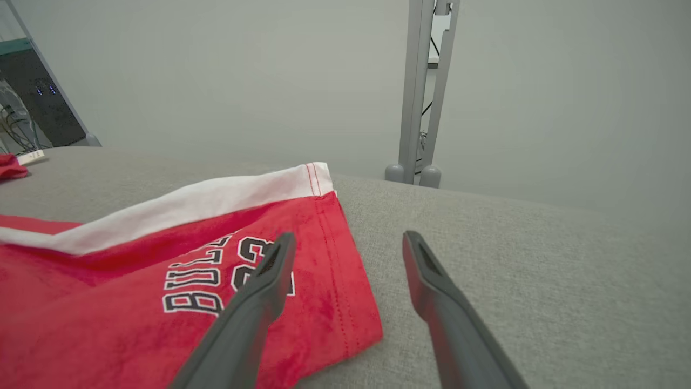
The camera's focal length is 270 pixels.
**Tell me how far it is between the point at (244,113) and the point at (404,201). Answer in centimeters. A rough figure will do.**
50 cm

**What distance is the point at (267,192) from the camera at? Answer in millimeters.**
190 mm

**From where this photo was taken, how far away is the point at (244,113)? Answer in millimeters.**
592 mm

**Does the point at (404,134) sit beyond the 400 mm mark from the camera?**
yes

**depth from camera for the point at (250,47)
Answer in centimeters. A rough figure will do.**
50 cm

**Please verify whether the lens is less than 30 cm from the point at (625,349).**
yes

